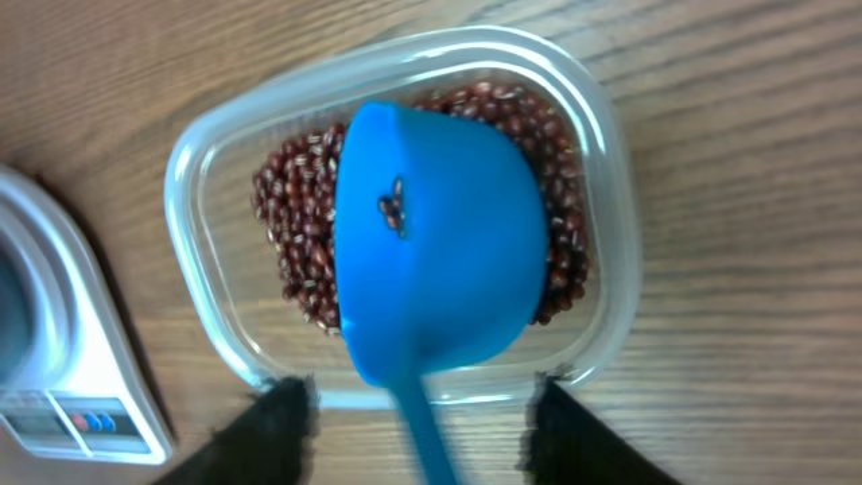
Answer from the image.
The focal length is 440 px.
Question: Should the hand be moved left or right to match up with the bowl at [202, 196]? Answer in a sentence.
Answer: In the photo, the bowl at [202, 196] is found to the left of the gripper.

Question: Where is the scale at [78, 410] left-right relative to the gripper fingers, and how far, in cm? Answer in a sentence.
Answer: Laterally, the scale at [78, 410] lies away from the gripper tips by 24.7 centimetres left.

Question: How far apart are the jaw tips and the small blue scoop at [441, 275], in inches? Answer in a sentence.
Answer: From the fingertips, the distance to the small blue scoop at [441, 275] comes to 1.2 inches.

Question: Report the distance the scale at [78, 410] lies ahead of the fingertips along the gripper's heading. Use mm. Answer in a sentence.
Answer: To be level with the scale at [78, 410], the gripper must still advance 155 millimetres.

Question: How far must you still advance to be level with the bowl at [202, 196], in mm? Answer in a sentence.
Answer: The forward offset of the bowl at [202, 196] from the gripper's fingertips along the tool axis is 84 millimetres.

